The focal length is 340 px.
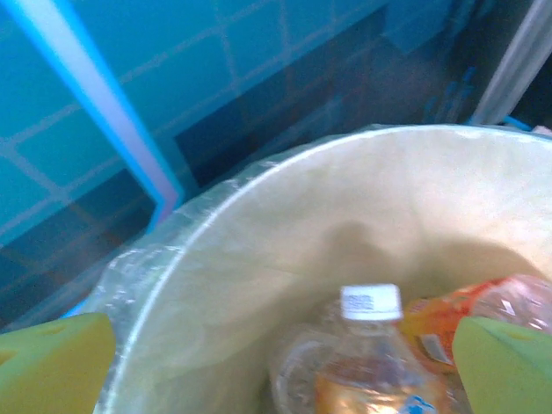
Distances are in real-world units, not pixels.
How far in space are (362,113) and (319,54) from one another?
0.105 m

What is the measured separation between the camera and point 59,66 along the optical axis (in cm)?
13.0

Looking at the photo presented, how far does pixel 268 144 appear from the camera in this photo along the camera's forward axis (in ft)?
0.826

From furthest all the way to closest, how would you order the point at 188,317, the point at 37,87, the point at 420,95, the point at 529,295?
the point at 420,95 → the point at 529,295 → the point at 188,317 → the point at 37,87

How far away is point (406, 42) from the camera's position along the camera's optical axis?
0.283 m

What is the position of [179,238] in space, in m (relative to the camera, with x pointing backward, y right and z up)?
(-0.152, -0.043, -0.014)

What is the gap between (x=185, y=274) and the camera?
0.153 meters

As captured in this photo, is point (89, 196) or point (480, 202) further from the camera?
point (480, 202)

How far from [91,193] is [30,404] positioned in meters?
0.131

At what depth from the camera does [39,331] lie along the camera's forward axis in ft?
0.257

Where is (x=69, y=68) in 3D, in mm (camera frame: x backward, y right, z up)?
(-132, -81, 54)

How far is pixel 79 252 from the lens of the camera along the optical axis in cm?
20.1

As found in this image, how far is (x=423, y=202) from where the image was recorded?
0.699 ft

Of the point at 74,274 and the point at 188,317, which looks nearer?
the point at 188,317

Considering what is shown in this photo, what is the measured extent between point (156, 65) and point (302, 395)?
0.650 ft

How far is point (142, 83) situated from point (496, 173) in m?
0.184

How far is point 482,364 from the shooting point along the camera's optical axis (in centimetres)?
8.0

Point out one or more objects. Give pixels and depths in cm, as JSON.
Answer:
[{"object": "bin", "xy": [286, 225], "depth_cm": 19.8}]
